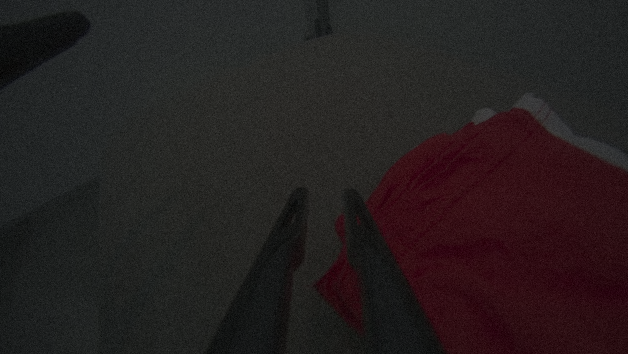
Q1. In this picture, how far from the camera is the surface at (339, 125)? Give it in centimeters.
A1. 24.1

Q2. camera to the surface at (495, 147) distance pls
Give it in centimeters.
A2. 12.5

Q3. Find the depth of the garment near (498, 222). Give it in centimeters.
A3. 10.7

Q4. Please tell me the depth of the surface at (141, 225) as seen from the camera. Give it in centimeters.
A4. 22.0

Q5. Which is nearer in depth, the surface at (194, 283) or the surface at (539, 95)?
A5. surface at (194, 283)

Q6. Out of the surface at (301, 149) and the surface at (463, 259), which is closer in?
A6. surface at (463, 259)

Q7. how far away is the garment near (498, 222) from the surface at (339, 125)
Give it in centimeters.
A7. 16.1

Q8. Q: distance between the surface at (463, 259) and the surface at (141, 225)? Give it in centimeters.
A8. 24.6

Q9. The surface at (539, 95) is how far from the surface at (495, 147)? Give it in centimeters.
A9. 18.4

